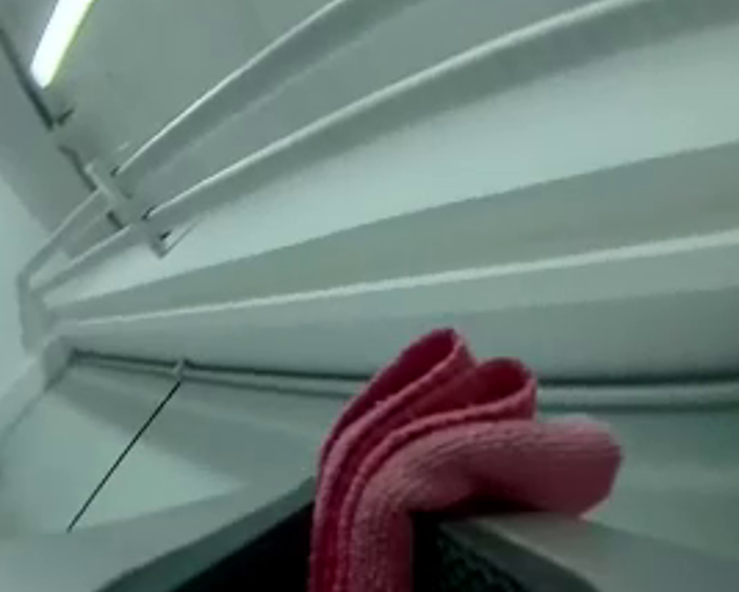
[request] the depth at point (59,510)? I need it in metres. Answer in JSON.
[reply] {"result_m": 1.28}
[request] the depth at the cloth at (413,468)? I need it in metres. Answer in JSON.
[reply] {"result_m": 0.08}
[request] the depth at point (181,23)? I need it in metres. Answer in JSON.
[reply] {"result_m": 2.09}
